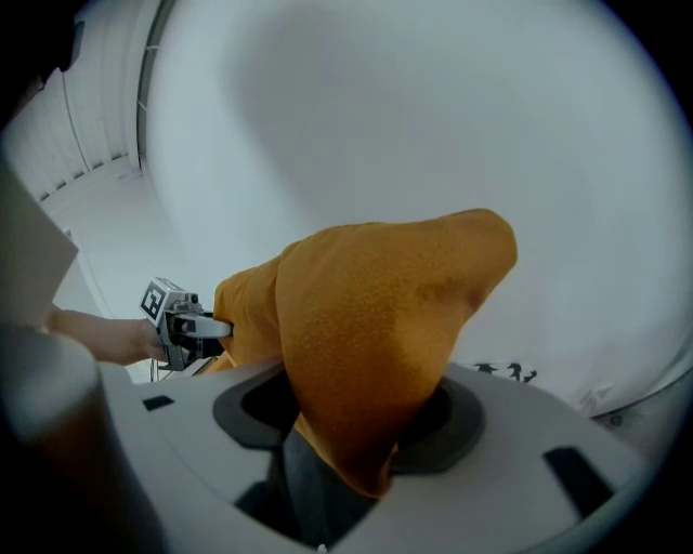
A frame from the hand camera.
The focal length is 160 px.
I'd like the distance from the camera to pixel (249, 202). Report lengths in centimetres. Just the number.
Answer: 31.2
For this image, determine the depth of pixel (334, 201). Report lengths in centimetres. Just the number.
Answer: 22.3
What is the distance between pixel (263, 189) and pixel (430, 173), measured point to point in centimetres? Just the number.
Answer: 28.5
depth from camera for pixel (430, 173)
Report lengths in centimetres. Just the number.
Answer: 15.5
Give me the range from the camera to pixel (367, 202). Report lengths in centimetres. Just the number.
Answer: 20.4
